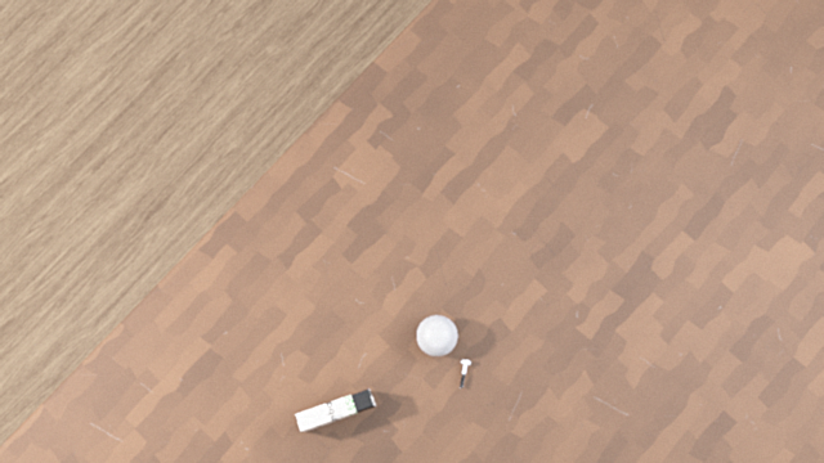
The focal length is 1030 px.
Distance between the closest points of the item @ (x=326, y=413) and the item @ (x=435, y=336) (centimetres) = 6
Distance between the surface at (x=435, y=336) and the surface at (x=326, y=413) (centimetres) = 13
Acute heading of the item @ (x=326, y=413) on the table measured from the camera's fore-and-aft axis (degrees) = 71
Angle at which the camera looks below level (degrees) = 78
